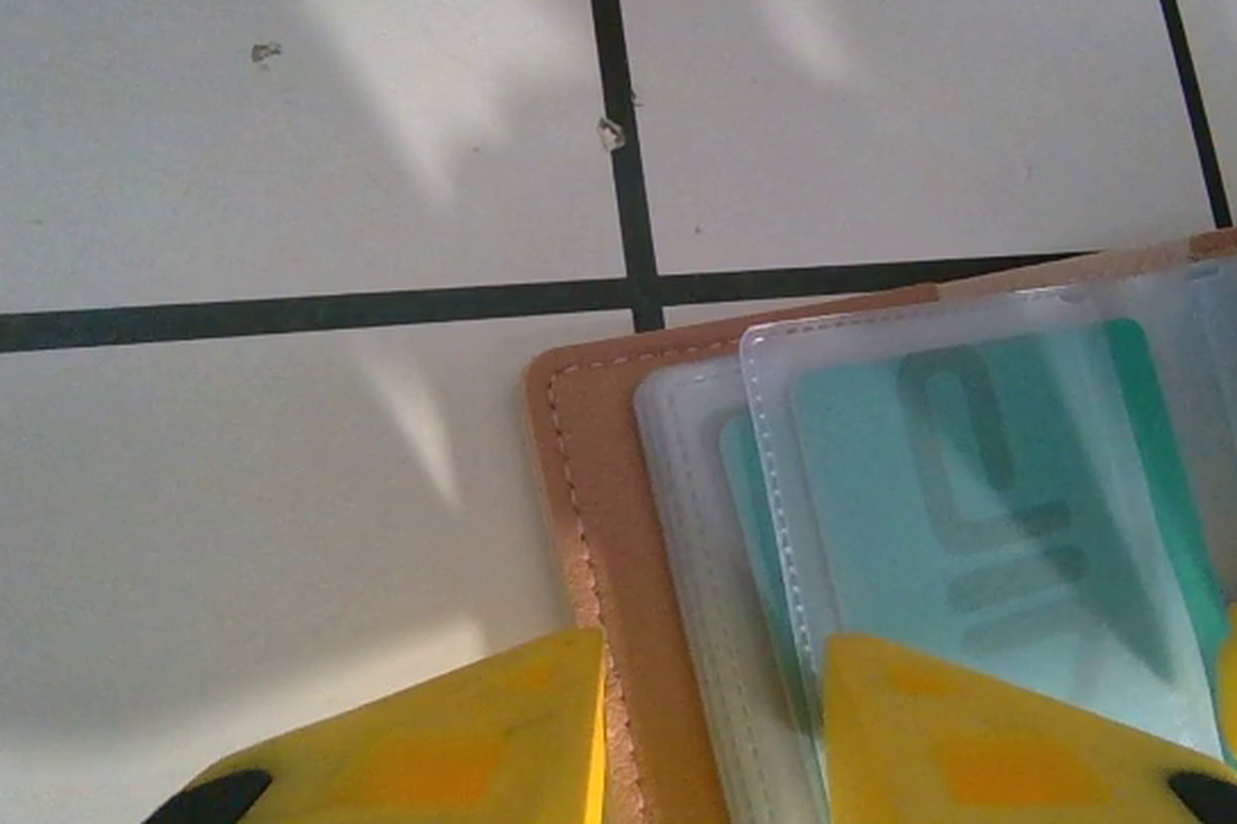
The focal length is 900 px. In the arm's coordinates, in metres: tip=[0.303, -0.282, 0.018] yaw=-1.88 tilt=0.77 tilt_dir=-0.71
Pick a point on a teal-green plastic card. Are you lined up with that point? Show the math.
Teal-green plastic card: at (999, 461)
Going straight down, the gripper lands at: (691, 672)
Offset right in the image: about 0.038 m
Offset up in the image: about 0.025 m
Image right, in the arm's axes = (cos(yaw), sin(yaw)) = (cos(-1.88), sin(-1.88)) = (-0.304, -0.953)
Image up, in the arm's axes = (-sin(yaw), cos(yaw)) = (0.953, -0.304)
Move = offset right * image right + offset up * image up = 0.038 * (-0.304, -0.953) + 0.025 * (0.953, -0.304) = (0.012, -0.044) m
New position = tip + move = (0.303, -0.282) + (0.012, -0.044) = (0.315, -0.326) m
Length of the move = sqrt(0.012^2 + (-0.044)^2) = 0.046 m
Lined up (within 0.02 m)? 0.046 >= 0.02, so no
